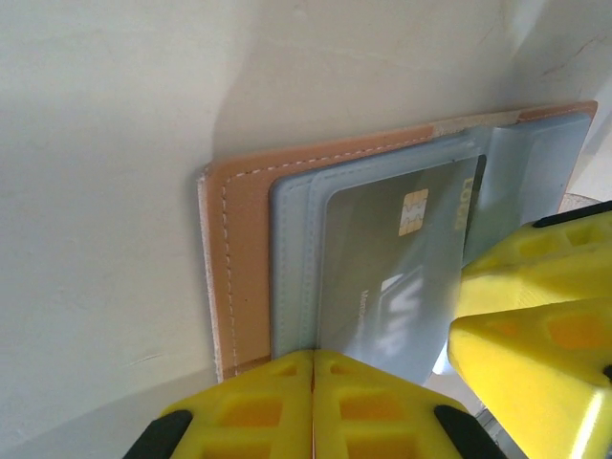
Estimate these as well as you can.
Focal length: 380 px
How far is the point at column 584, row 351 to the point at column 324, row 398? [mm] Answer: 55 mm
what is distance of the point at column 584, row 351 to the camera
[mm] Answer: 77 mm
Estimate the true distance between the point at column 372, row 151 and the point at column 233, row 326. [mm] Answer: 47 mm
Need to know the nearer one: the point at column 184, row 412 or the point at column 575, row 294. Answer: the point at column 184, row 412
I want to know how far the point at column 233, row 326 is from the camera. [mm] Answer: 77 mm
